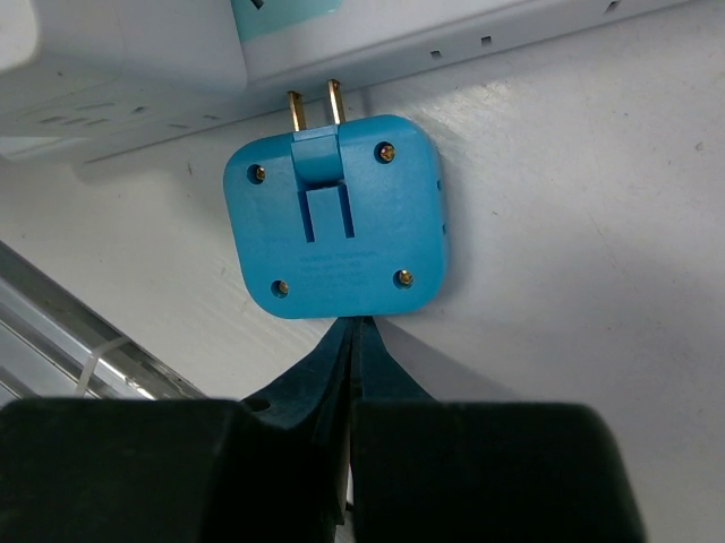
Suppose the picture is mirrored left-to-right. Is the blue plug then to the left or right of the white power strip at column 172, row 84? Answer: left
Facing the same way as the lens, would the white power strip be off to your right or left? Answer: left
